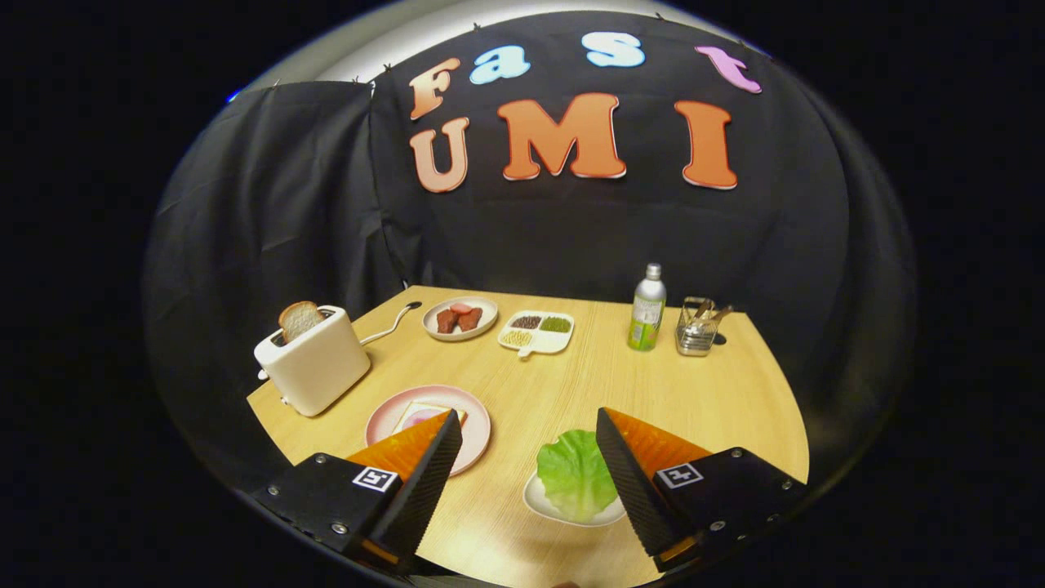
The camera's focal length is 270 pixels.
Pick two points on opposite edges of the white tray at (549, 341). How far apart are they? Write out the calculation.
Physical size: about 16.1 cm
Opposite edges: (500, 331), (569, 338)
Size in pixels = sqrt((569 - 500)^2 + (338 - 331)^2) = 69 px
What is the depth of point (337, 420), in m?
0.36
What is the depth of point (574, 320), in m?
0.67
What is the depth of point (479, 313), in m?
0.72
